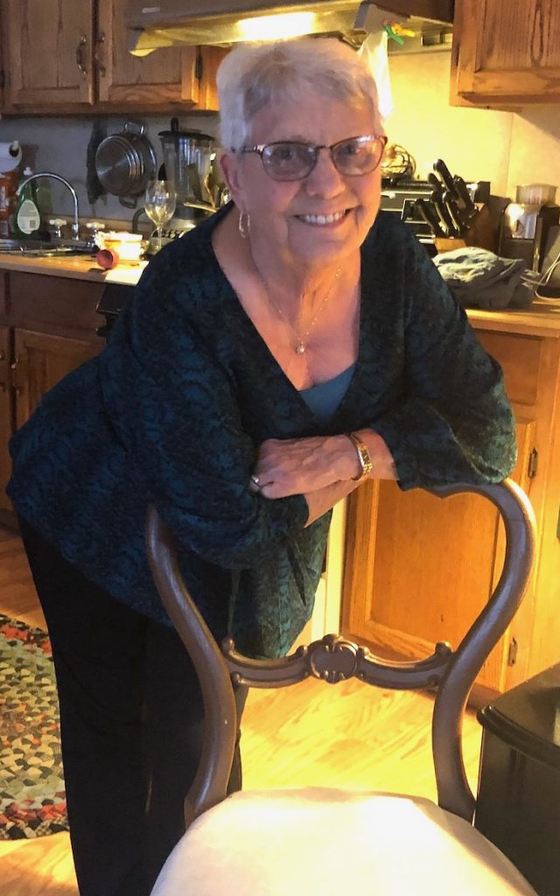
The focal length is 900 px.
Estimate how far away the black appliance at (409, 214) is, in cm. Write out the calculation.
Edge pixels: (425, 180), (431, 256)
True size: about 20.0 cm
Size in pixels = sqrt((431 - 425)^2 + (256 - 180)^2) = 76 px
Distance = focal length * true size / size in pixels = 900 * 20.0 / 76 = 236.8 cm
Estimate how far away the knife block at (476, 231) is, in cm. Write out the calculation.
Edge pixels: (437, 252), (494, 214)
True size: about 17.1 cm
Size in pixels = sqrt((494 - 437)^2 + (252 - 214)^2) = 69 px
Distance = focal length * true size / size in pixels = 900 * 17.1 / 69 = 223.0 cm
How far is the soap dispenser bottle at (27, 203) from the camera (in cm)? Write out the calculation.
Edge pixels: (27, 167), (26, 238)
True size: about 27.2 cm
Size in pixels = sqrt((27 - 26)^2 + (238 - 167)^2) = 71 px
Distance = focal length * true size / size in pixels = 900 * 27.2 / 71 = 344.8 cm
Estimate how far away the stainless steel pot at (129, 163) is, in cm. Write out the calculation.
Edge pixels: (126, 123), (125, 203)
True size: about 28.3 cm
Size in pixels = sqrt((126 - 125)^2 + (203 - 123)^2) = 80 px
Distance = focal length * true size / size in pixels = 900 * 28.3 / 80 = 318.4 cm
